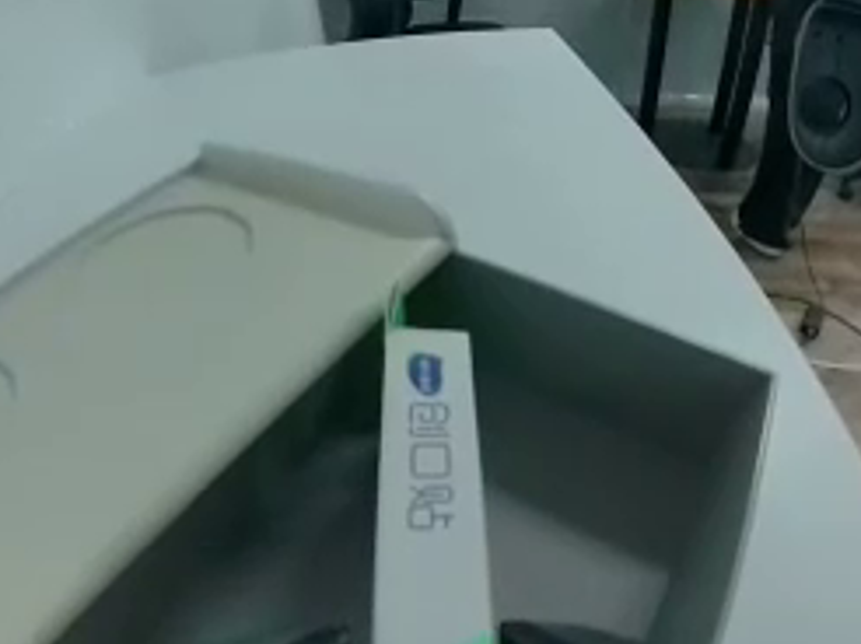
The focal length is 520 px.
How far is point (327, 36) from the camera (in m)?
1.599
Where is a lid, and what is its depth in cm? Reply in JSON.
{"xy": [68, 463], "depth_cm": 10.9}
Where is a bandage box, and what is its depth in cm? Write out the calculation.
Position in the image: (425, 530)
Opposite edges: (376, 565), (488, 565)
Span in the image = 488 − 376 = 112 px
True span ≈ 2.2 cm
Distance = focal length × true span / span in the image = 520 × 2.2 / 112 = 10.2 cm
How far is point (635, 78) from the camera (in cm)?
205.7
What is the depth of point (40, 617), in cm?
8.5
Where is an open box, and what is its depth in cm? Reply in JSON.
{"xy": [705, 418], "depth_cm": 15.2}
